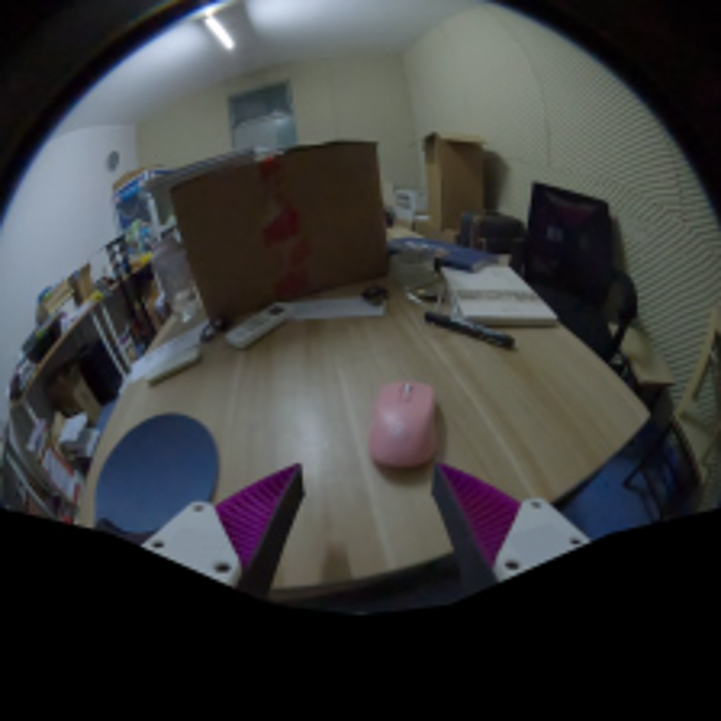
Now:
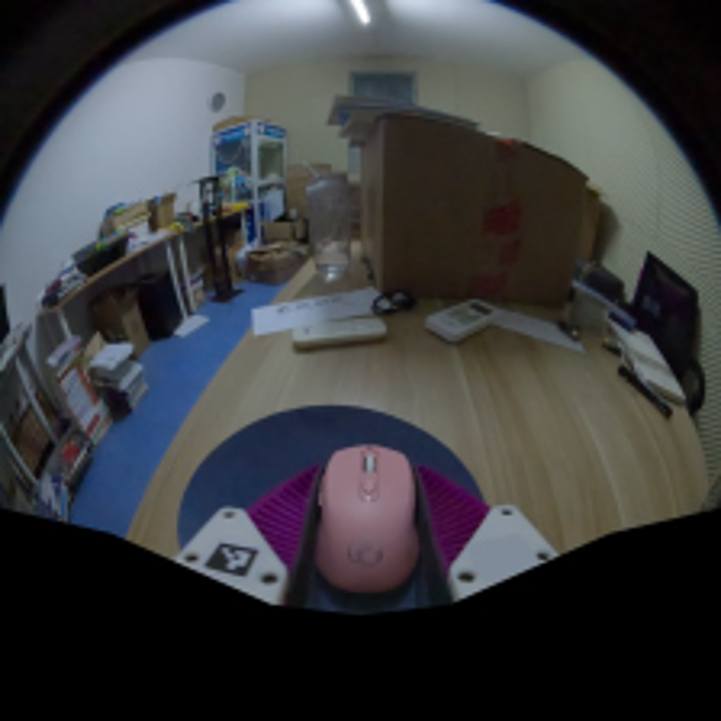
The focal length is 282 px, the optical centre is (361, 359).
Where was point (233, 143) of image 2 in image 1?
[131, 198]
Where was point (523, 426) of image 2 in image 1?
[269, 401]
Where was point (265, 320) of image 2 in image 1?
[139, 369]
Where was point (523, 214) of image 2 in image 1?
[300, 213]
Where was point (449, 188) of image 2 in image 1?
[227, 224]
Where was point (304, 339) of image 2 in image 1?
[150, 377]
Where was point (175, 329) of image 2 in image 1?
[118, 390]
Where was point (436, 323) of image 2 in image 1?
[230, 337]
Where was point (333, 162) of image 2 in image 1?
hidden
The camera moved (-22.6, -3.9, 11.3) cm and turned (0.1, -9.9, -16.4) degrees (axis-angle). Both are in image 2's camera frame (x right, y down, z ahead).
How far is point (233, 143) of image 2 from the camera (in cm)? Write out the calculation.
In image 1: (131, 198)
Lens distortion: too large to triangulate
Estimated depth ≈ 227.5 cm
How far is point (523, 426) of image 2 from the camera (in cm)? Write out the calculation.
In image 1: (269, 401)
Lens distortion: too large to triangulate
Estimated depth ≈ 23.9 cm
